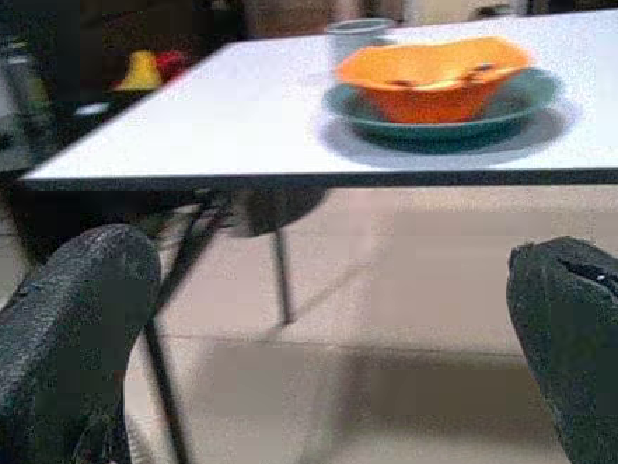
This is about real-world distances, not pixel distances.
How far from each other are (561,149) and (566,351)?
17.06 inches

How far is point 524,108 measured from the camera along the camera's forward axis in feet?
1.72

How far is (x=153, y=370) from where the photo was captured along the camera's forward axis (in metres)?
0.74

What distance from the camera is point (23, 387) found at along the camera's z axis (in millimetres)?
59

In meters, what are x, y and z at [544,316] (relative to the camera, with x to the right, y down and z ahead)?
(0.035, 0.013, 0.088)

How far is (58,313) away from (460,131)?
454mm

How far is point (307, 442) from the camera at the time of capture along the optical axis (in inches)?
41.08

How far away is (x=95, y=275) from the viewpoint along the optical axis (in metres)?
0.07

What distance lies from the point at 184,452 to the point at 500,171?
60.2 centimetres

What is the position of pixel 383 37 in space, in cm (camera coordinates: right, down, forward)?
(8.6, -22.7, 67.0)

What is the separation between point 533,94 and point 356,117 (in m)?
0.17

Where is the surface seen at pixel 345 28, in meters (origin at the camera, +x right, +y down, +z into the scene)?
(0.044, -0.248, 0.699)

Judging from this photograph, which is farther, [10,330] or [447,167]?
[447,167]

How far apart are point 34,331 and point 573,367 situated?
7.0 cm

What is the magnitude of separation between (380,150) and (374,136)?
0.04m

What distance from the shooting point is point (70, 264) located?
69mm

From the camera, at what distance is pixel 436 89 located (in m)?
0.48

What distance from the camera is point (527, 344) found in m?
0.10

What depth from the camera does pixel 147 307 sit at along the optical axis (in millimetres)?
85

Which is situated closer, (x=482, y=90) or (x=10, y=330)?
(x=10, y=330)
